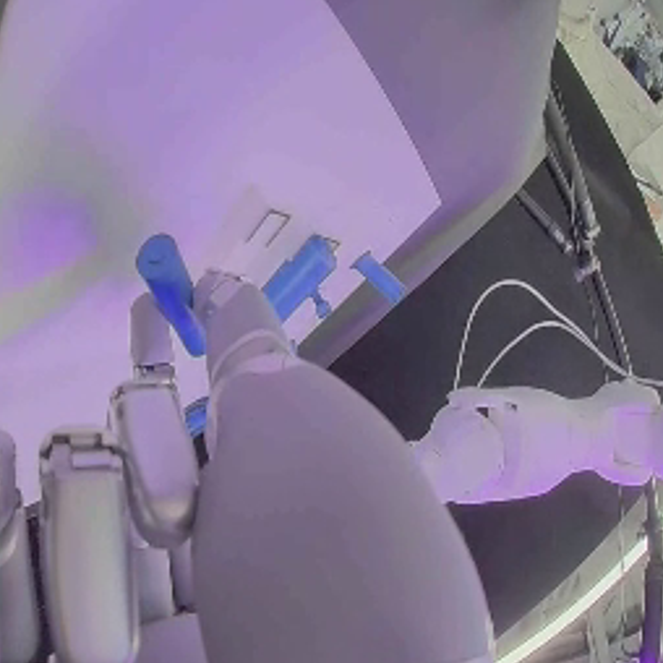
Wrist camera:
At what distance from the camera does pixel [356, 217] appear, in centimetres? 25.2 centimetres
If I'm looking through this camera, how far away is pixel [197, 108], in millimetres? 99 millimetres
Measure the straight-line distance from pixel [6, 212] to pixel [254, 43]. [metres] 0.085 metres
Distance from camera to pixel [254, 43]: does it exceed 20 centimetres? no
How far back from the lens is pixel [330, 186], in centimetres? 19.5 centimetres
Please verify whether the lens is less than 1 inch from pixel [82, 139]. no
